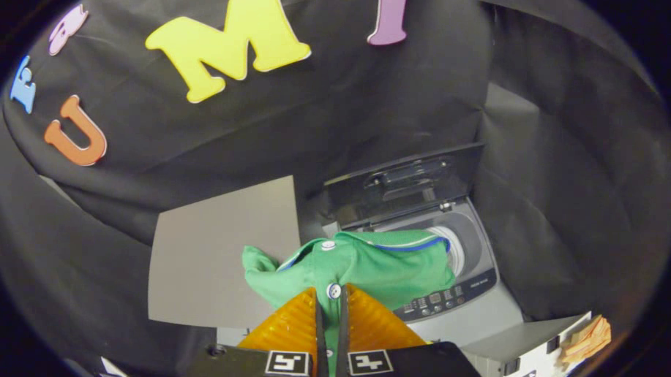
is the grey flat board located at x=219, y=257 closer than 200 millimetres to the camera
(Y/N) N
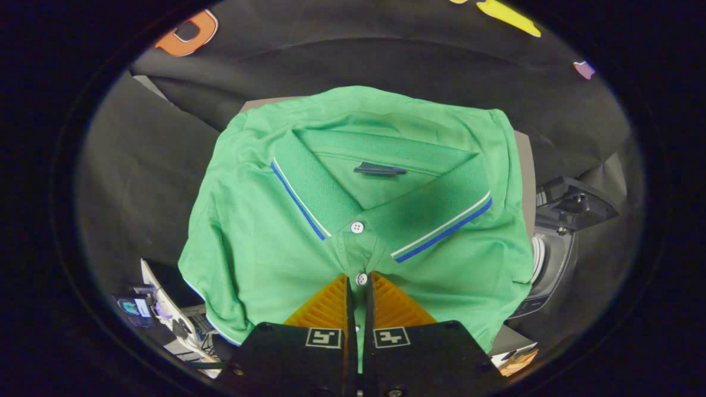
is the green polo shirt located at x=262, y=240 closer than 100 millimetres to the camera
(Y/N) N
